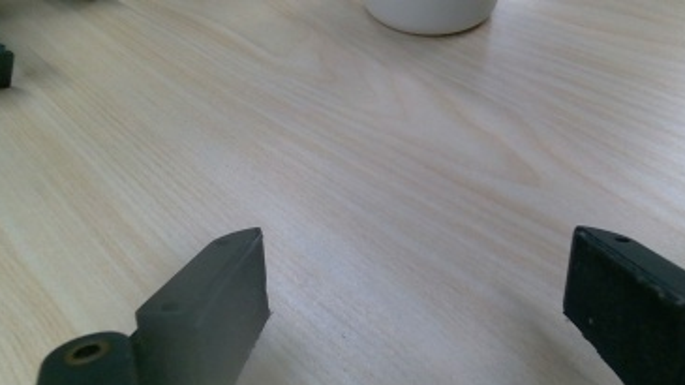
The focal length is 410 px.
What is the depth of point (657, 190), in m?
0.142
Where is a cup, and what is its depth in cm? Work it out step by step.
Position in the image: (443, 21)
Opposite edges: (376, 17), (487, 17)
Size in pixels = 487 - 376 = 111 px
Real size ≈ 5.4 cm
Depth = focal length × real size / size in pixels = 410 × 5.4 / 111 = 19.9 cm
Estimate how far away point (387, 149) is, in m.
0.154
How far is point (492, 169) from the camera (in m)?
0.147
